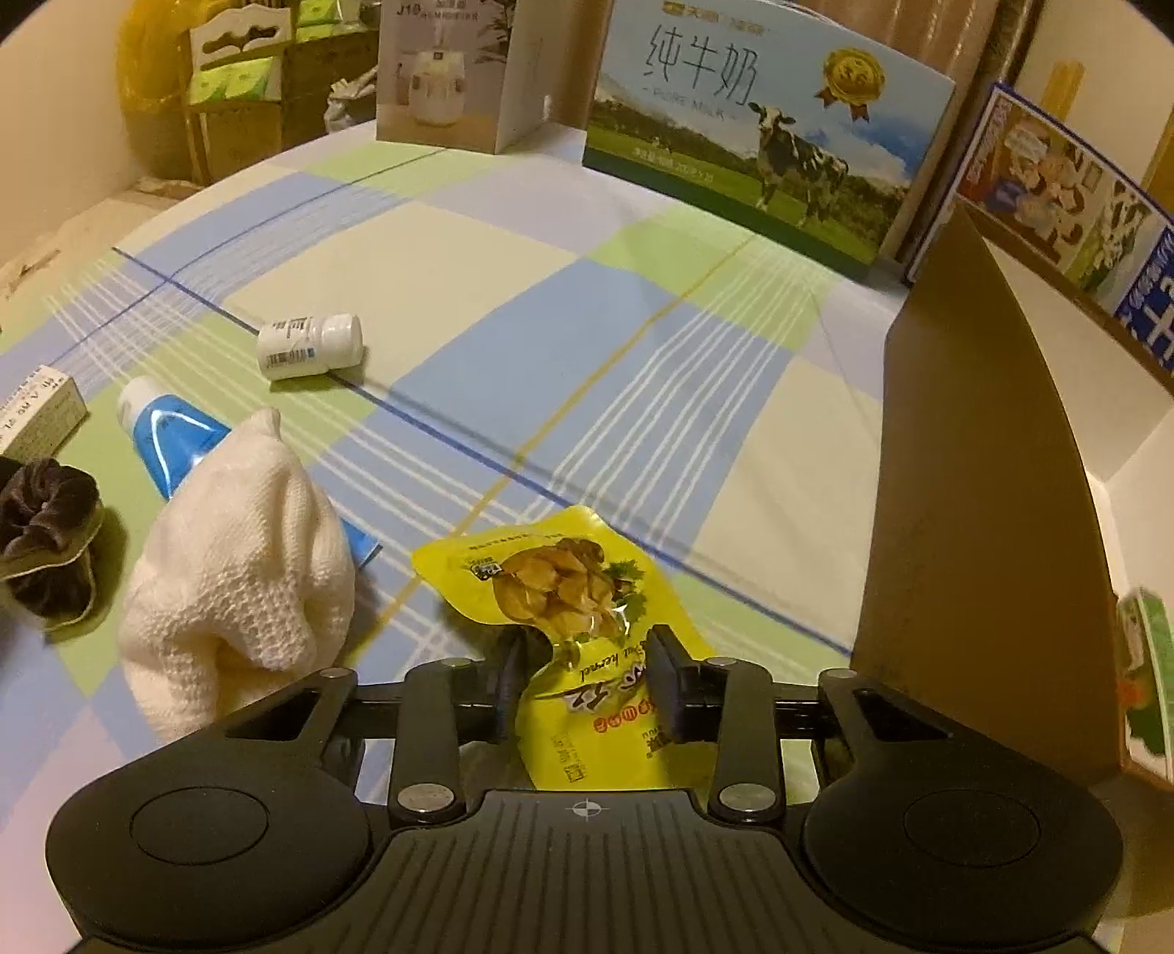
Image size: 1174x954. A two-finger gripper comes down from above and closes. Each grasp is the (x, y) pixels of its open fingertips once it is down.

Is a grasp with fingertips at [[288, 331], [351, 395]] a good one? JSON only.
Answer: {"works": true}

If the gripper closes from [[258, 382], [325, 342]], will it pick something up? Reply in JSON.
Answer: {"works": false, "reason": "finger_hits_object"}

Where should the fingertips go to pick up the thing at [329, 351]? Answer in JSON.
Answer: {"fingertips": [[233, 364], [403, 354]]}

